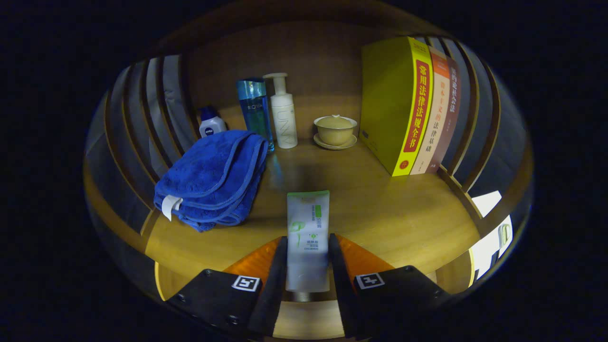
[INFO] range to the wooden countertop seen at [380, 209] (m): 0.18
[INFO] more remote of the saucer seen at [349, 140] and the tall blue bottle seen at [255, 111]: saucer
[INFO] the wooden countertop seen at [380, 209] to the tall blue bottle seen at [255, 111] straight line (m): 0.28
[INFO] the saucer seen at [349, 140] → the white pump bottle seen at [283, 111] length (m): 0.15
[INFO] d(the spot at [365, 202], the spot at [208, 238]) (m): 0.21
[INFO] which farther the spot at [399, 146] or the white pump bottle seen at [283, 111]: white pump bottle seen at [283, 111]
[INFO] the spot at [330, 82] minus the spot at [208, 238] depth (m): 0.09
